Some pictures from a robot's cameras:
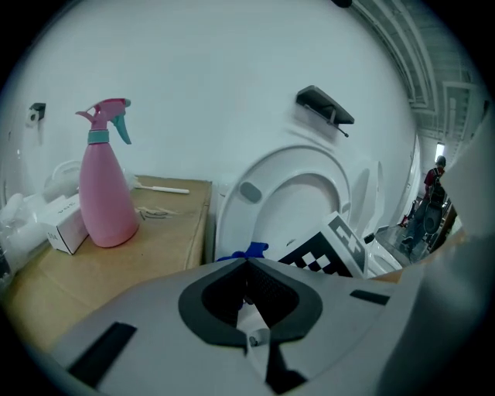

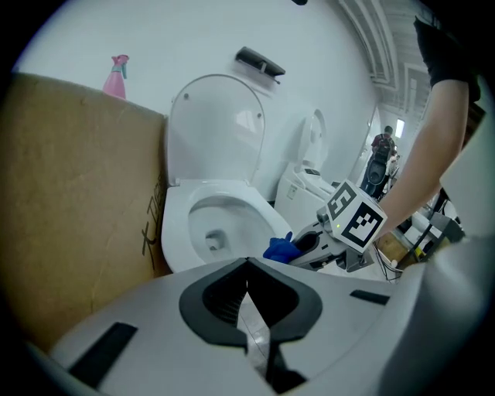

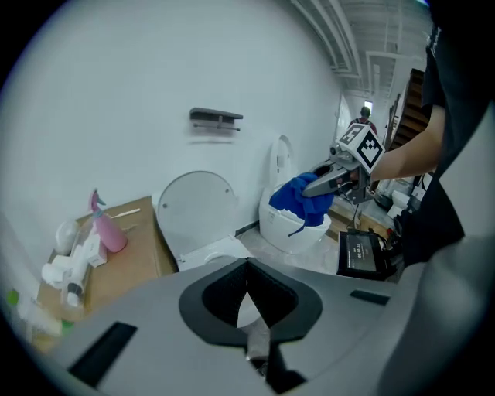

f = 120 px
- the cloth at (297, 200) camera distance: 245 mm
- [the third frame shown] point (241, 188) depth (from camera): 1002 mm
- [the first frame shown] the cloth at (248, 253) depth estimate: 203 mm
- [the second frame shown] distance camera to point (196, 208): 444 mm
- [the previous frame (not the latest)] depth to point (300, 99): 715 mm
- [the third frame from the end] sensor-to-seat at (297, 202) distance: 234 mm
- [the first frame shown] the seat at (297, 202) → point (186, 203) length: 257 mm
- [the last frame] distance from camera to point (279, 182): 1097 mm
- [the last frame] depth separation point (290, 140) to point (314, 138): 350 mm
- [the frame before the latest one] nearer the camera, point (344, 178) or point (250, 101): point (250, 101)
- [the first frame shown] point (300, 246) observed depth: 91 mm
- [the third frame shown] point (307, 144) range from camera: 1445 mm
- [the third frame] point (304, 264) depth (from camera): 989 mm
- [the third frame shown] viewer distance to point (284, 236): 1026 mm
